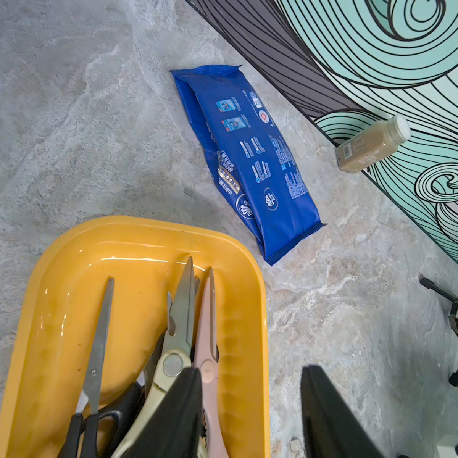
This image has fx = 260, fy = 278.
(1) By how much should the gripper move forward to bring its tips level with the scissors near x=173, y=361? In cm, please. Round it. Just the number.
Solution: 8
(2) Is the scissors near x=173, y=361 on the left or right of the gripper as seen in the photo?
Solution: left
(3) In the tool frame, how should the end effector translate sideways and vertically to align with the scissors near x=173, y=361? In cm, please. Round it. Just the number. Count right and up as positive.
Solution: (-6, -9)
